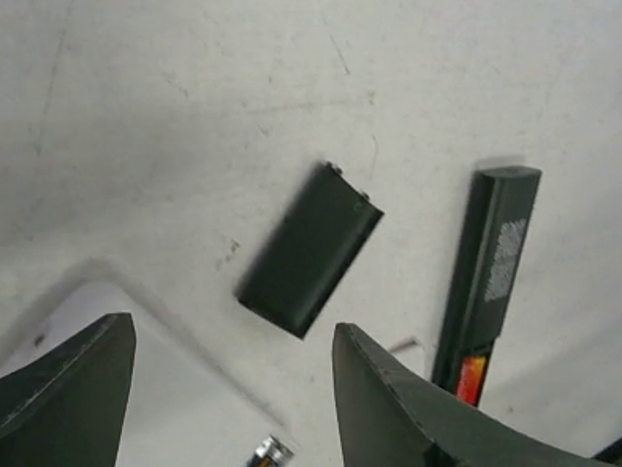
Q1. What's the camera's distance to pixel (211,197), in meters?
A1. 0.209 meters

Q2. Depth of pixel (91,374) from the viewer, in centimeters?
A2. 11.0 centimeters

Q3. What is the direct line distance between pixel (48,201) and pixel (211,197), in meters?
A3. 0.055 meters

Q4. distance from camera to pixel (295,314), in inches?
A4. 9.6 inches

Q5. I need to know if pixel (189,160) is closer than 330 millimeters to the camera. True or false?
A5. true

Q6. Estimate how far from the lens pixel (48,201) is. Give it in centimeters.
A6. 17.4 centimeters

